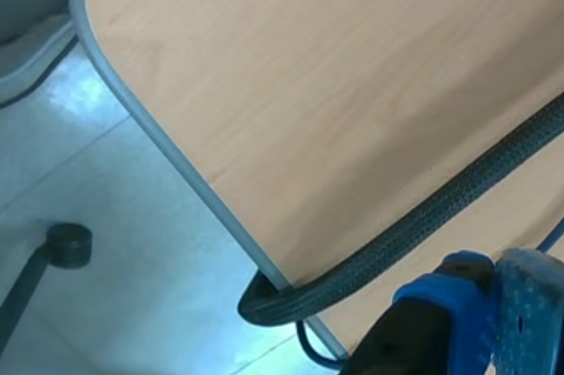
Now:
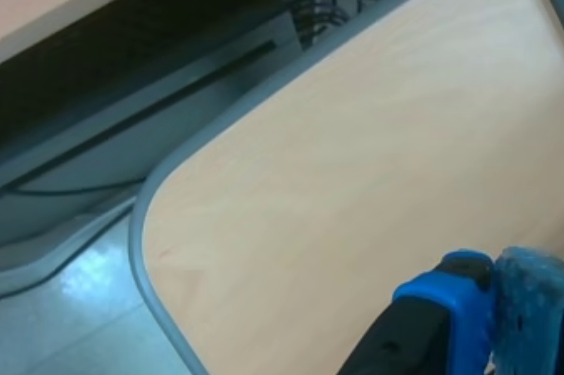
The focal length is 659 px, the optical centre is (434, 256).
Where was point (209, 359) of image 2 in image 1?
[186, 141]
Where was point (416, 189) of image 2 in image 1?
out of view
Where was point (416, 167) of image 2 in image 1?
out of view
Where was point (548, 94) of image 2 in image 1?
out of view
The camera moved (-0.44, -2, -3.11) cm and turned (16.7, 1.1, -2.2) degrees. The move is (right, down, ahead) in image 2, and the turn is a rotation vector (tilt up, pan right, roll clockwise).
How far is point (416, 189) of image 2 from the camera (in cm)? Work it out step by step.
In image 1: out of view, so can't triangulate
Estimated depth ≈ 31.7 cm
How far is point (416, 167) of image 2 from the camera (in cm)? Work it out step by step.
In image 1: out of view, so can't triangulate
Estimated depth ≈ 31.6 cm
